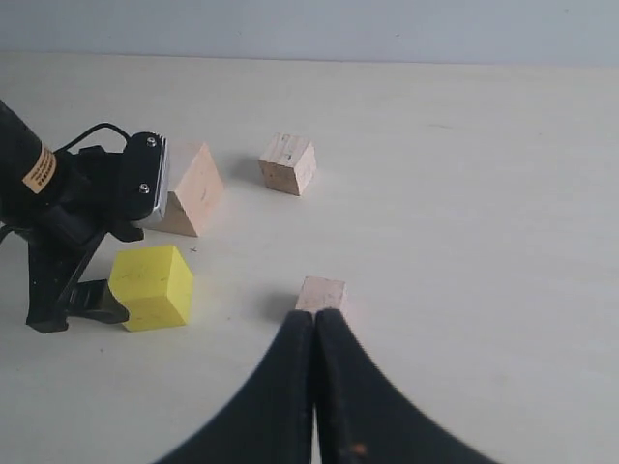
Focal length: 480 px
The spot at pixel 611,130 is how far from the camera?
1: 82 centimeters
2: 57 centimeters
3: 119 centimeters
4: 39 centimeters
2

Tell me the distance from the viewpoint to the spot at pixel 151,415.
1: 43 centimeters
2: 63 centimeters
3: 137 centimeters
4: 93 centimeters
1

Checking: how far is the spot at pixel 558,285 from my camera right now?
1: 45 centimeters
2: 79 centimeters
1

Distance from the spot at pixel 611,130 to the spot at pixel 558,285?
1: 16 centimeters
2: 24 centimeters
2

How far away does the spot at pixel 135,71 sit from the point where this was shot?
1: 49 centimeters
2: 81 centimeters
2

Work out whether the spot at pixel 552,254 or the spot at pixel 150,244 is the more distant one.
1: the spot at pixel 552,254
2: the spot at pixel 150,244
2

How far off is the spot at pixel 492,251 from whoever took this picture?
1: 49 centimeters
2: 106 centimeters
1

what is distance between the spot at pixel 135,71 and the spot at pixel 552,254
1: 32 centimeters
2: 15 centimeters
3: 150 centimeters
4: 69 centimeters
4

